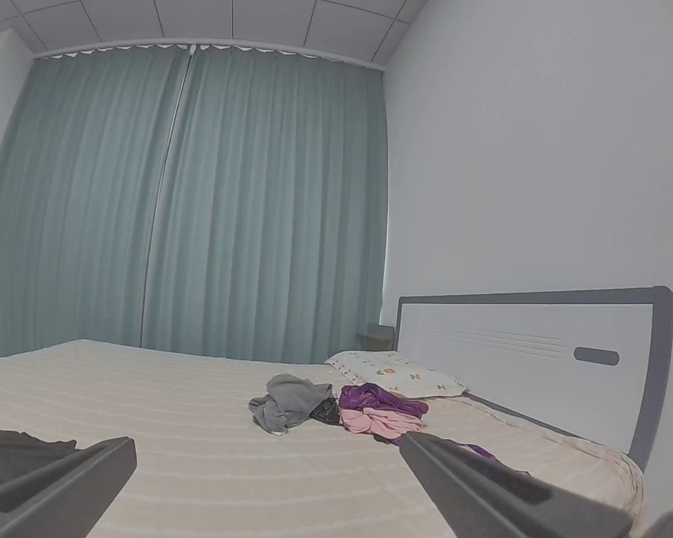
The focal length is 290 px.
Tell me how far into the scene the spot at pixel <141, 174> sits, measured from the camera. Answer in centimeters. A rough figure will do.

The spot at pixel <141, 174> has a depth from the camera of 173 centimeters.

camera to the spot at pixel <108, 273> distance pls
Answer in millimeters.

Measured from the camera, the spot at pixel <108, 273> is 1590 millimeters away.

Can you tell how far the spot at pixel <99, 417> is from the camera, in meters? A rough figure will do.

From where the picture was taken, the spot at pixel <99, 417> is about 0.50 meters away.

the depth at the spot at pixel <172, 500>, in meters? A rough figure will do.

The spot at pixel <172, 500> has a depth from the camera of 0.32 meters.

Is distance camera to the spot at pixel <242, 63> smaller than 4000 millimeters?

yes

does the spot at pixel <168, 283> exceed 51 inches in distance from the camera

yes

